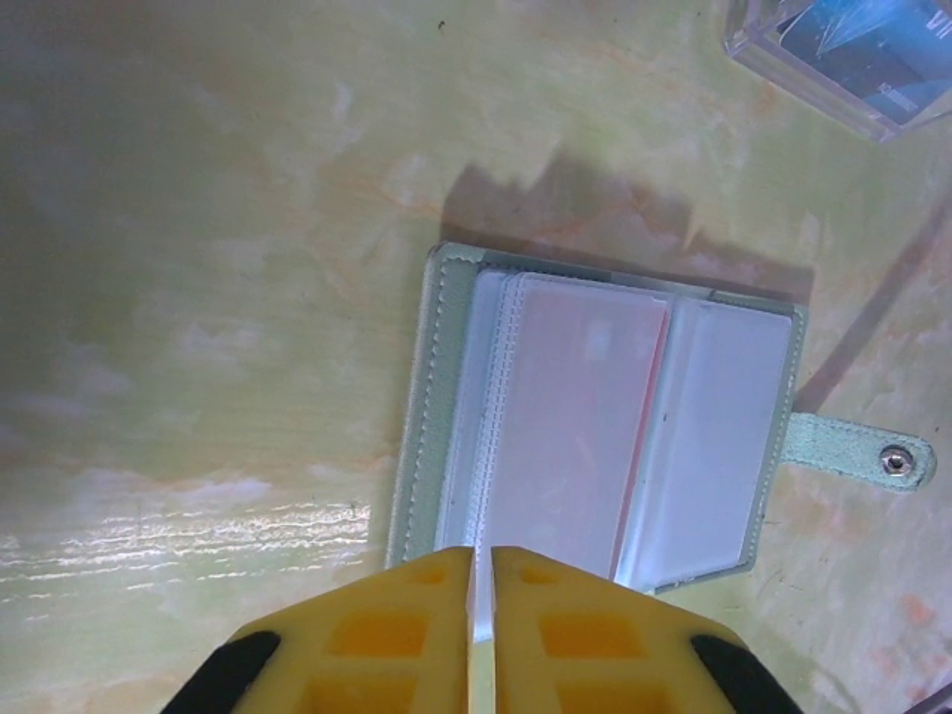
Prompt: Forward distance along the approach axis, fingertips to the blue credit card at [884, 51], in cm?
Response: About 14.1 cm, forward only.

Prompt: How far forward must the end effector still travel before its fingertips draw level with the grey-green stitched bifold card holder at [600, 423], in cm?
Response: Looks like 6.3 cm.

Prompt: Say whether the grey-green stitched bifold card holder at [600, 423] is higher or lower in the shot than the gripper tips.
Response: In the shot, the grey-green stitched bifold card holder at [600, 423] appears higher than the gripper tips.

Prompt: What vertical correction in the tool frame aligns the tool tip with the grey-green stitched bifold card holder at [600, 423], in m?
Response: The gripper should go 0.022 m down.

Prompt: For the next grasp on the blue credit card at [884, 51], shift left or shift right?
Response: Should be right.

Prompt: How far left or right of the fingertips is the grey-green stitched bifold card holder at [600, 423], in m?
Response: Should be 0.032 m to the right.

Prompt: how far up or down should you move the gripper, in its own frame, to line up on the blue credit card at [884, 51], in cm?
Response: Move 6.7 cm up.

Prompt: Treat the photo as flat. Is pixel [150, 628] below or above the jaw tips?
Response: Pixel [150, 628] appears below the jaw tips in the photo.

